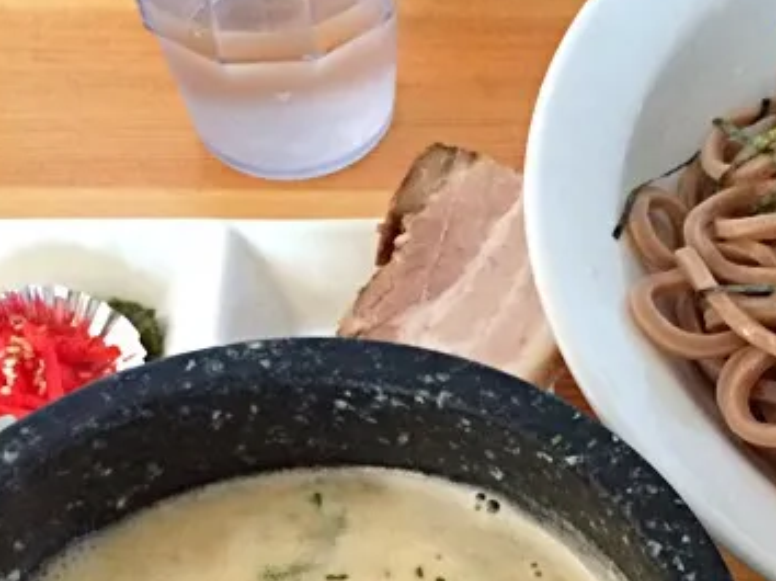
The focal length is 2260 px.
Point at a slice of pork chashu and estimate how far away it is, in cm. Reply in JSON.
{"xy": [457, 268], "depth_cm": 49.9}
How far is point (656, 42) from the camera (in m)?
0.495
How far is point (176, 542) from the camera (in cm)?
41.7
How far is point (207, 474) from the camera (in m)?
0.420
